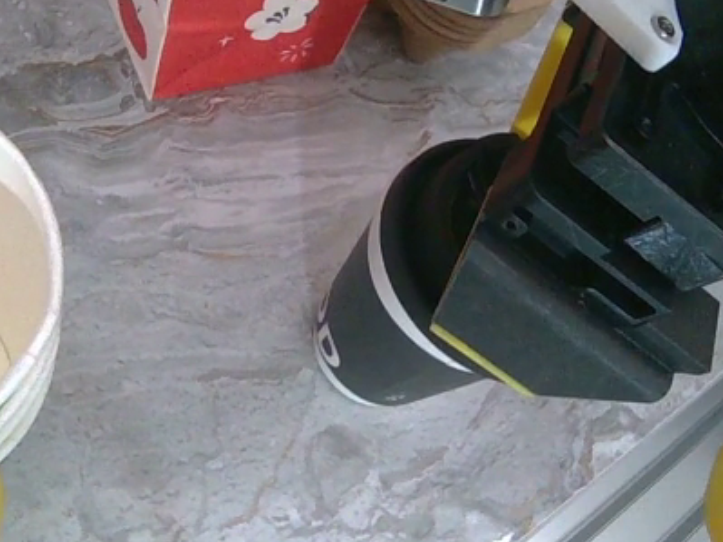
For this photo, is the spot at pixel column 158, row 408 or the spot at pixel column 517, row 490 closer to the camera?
The closer one is the spot at pixel column 158, row 408.

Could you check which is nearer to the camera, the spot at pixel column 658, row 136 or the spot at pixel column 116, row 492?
The spot at pixel column 658, row 136 is the nearer one.

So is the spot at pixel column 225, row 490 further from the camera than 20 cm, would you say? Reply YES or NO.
YES

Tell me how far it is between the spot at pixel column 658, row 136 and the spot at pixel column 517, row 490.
approx 24.6 cm

